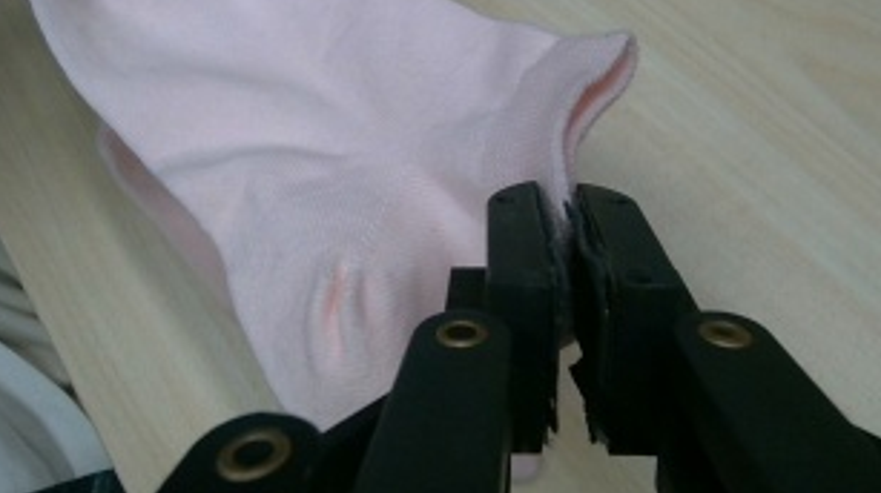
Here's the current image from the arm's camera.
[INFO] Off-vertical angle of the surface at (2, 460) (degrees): 78
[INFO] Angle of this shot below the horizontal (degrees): 67
